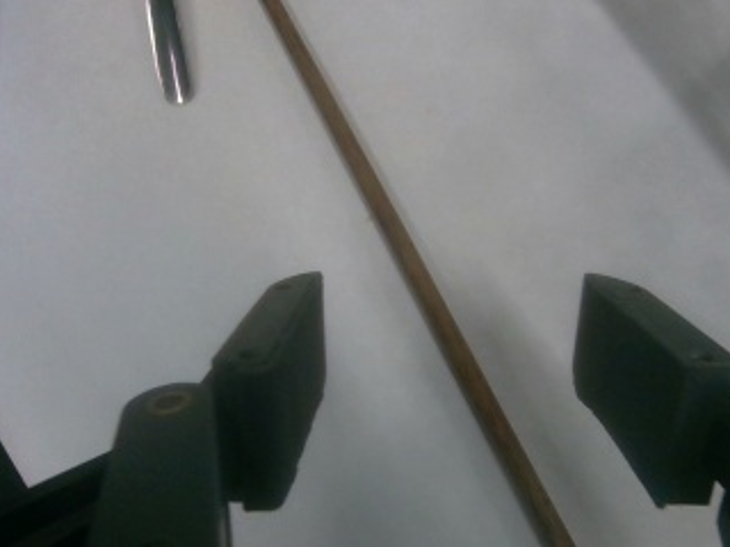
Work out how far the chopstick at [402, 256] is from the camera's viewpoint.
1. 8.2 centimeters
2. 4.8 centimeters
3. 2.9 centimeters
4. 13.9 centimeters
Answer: 4
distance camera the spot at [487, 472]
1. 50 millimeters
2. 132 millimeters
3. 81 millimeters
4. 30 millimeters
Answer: 2
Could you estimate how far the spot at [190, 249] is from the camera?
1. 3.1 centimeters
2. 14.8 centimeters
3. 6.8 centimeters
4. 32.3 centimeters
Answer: 2
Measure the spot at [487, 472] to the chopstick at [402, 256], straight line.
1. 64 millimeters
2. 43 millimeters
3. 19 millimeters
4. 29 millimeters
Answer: 1
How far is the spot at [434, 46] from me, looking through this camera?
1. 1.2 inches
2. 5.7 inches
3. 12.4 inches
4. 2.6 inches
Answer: 2
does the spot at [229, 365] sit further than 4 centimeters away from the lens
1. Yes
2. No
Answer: 1
